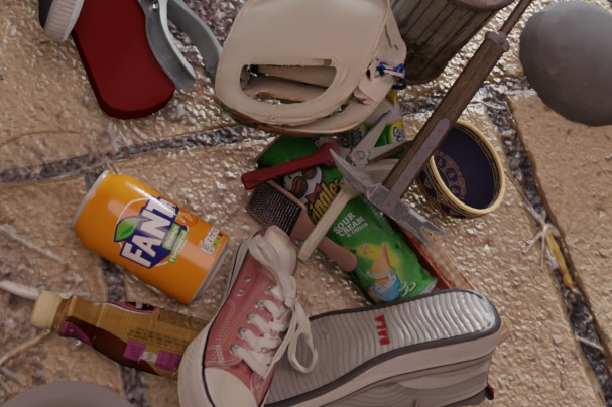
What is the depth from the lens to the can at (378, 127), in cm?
103.5
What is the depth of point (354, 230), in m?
0.93
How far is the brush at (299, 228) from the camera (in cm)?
94.6
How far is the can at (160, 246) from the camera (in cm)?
89.8
